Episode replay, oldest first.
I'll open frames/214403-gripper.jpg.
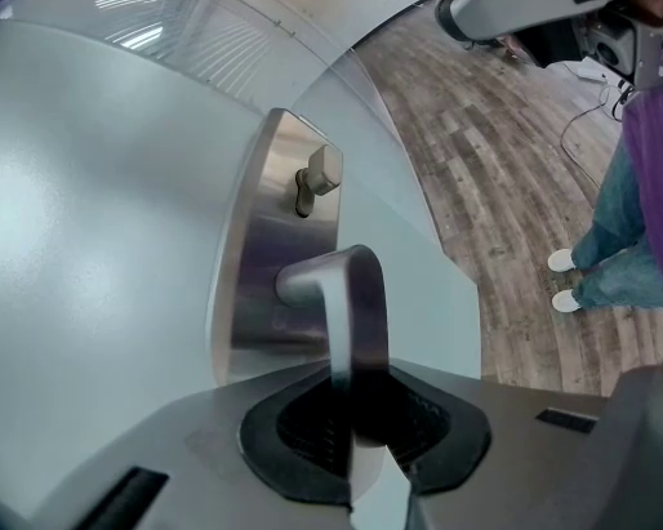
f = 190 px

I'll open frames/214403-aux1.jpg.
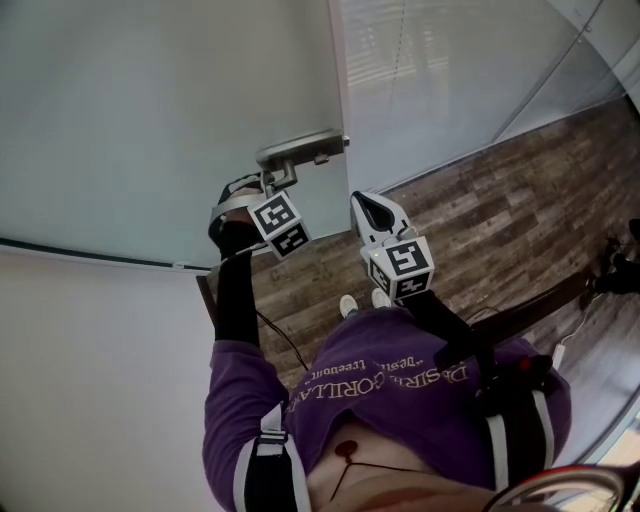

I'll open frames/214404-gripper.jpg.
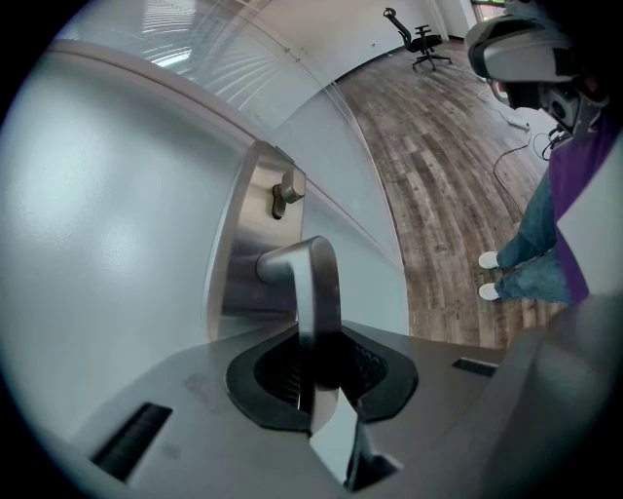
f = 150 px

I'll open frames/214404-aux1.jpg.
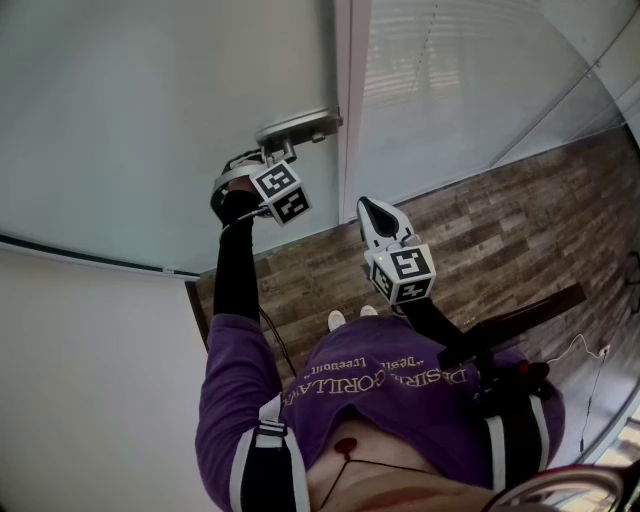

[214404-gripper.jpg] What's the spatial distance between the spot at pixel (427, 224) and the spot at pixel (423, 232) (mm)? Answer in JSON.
{"estimate_mm": 43}
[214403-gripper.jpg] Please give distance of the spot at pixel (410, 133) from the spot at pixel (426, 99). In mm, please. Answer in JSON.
{"estimate_mm": 366}
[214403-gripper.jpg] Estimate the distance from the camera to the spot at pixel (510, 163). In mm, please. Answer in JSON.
{"estimate_mm": 510}
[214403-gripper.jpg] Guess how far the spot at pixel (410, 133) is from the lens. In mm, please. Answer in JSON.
{"estimate_mm": 965}
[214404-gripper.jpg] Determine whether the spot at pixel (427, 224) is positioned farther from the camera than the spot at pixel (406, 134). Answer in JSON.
{"estimate": false}
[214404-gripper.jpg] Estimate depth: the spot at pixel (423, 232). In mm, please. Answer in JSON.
{"estimate_mm": 553}
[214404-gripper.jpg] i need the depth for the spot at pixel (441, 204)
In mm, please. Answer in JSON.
{"estimate_mm": 535}
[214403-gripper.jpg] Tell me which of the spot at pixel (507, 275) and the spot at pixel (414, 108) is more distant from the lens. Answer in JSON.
{"estimate": "spot at pixel (414, 108)"}
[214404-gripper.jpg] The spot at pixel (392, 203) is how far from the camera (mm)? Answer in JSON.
{"estimate_mm": 716}
